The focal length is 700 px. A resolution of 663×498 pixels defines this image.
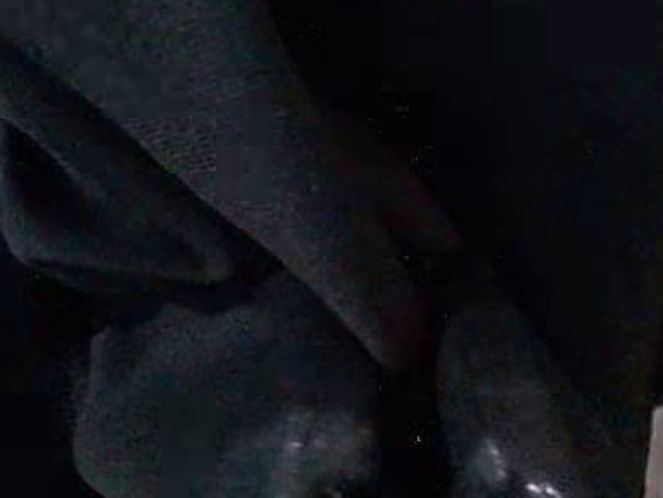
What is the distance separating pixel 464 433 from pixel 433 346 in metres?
0.01

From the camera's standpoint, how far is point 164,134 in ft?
0.23

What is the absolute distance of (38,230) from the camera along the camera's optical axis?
8.6 centimetres

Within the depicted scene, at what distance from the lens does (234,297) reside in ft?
0.28

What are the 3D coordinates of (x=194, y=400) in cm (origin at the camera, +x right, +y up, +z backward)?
(-1.7, -1.9, -8.7)

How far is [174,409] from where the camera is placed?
0.300 feet

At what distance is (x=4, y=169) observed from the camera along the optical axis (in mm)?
82

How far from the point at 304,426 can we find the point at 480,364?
17 mm

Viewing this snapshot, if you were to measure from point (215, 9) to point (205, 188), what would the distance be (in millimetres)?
18

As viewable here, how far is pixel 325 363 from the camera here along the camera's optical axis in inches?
2.65

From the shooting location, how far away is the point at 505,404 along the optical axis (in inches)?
2.42

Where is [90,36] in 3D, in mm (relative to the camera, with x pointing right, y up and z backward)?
(-24, 21, -68)

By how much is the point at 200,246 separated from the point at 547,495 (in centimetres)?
4.7

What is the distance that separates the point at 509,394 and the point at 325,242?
22 millimetres

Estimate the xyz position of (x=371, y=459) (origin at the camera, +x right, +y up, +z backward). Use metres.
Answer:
(0.004, -0.019, -0.062)

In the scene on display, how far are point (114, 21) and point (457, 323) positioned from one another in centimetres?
4.3

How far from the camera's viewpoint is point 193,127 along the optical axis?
0.07 m

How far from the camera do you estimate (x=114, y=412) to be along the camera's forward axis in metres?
0.10
